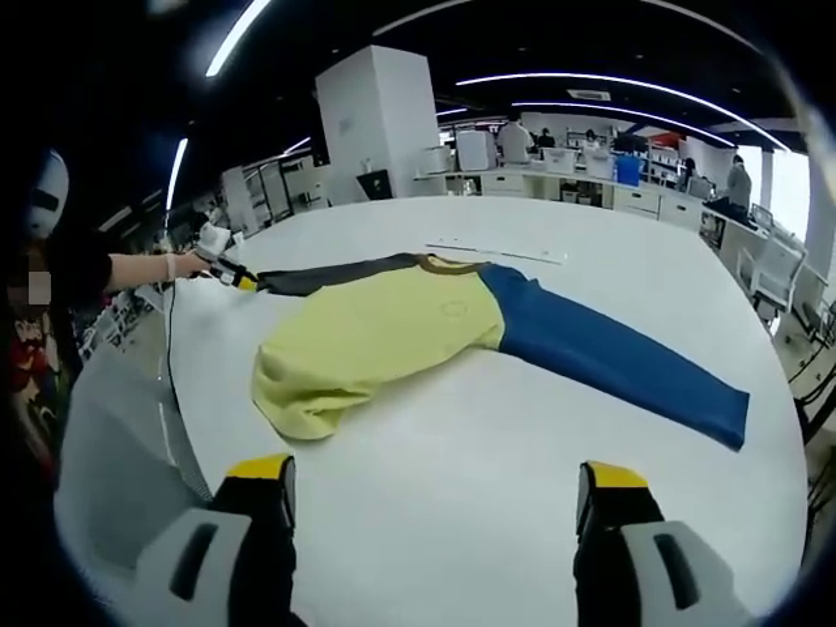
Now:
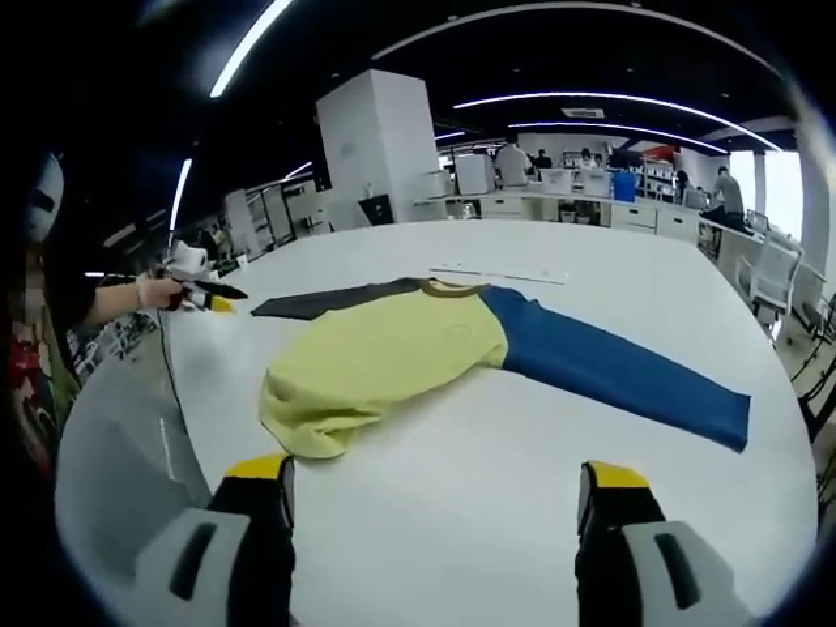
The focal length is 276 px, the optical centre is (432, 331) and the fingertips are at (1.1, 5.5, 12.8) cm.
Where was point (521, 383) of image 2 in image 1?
[517, 366]
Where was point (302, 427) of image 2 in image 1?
[292, 407]
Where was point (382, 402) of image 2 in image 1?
[370, 383]
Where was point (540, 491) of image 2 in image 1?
[532, 481]
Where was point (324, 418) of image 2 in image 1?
[314, 398]
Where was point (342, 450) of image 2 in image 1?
[331, 430]
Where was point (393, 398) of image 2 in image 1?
[382, 379]
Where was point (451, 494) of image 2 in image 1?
[441, 480]
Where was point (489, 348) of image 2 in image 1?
[485, 328]
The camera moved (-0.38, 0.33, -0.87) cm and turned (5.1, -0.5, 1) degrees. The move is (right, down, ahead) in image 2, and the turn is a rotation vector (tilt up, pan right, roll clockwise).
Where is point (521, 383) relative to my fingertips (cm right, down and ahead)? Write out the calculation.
Same point in image 1: (517, 366)
Lens distortion: small
Without the rotation = (517, 366) rotated by (-5.1, 0.5, -1) degrees = (522, 390)
Disparity in y = 390 - 383 = 7 px, too small to triangulate
Estimated depth: about 26.8 cm
Right of the camera: about 9.2 cm
Down from the camera: about 5.3 cm
From the fingertips = (right, down, depth) - fingertips = (9.2, 5.3, 26.8) - (1.1, 5.5, 12.8) = (8.1, -0.2, 14.0) cm
Would the fingertips close on that exact spot? no
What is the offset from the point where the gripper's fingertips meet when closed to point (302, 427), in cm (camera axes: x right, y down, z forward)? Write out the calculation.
Same point in image 1: (292, 407)
Lens distortion: too large to triangulate
Estimated depth: about 24.4 cm
Right of the camera: about -13.1 cm
Down from the camera: about 9.7 cm
From the fingertips = (right, down, depth) - fingertips = (-13.1, 9.7, 24.4) - (1.1, 5.5, 12.8) = (-14.2, 4.2, 11.6) cm
Would the fingertips close on that exact spot? no
